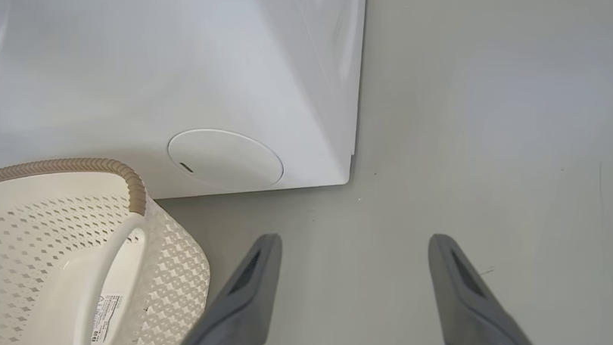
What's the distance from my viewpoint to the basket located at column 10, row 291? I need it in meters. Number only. 0.441
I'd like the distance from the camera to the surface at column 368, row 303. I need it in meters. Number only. 0.324
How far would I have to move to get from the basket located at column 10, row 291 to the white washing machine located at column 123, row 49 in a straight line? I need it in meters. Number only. 0.363
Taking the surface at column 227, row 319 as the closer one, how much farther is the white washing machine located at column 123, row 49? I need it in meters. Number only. 0.175
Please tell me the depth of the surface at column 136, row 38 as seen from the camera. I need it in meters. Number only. 0.238
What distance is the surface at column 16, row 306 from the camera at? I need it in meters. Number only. 0.443
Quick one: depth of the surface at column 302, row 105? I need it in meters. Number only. 0.277
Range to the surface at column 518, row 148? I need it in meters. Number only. 0.358
